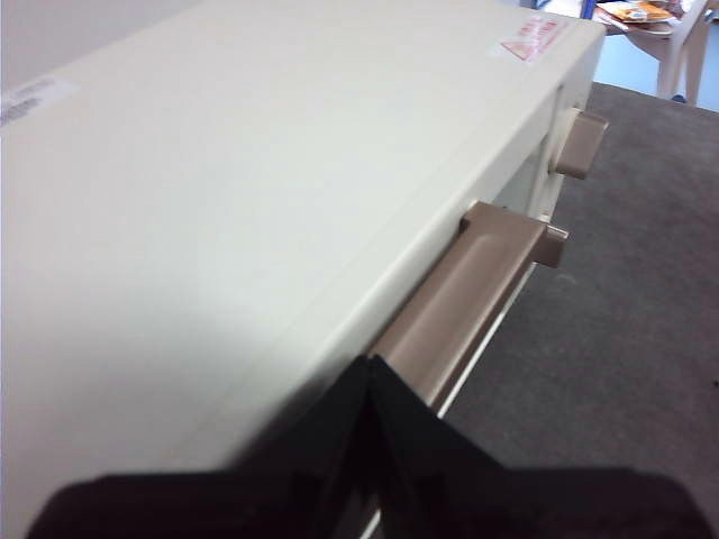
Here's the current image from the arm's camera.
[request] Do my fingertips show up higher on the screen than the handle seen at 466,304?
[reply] no
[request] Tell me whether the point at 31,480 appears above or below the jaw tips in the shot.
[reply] below
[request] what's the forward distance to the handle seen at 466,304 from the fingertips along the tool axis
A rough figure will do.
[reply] 4 cm
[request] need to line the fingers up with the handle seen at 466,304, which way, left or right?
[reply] right
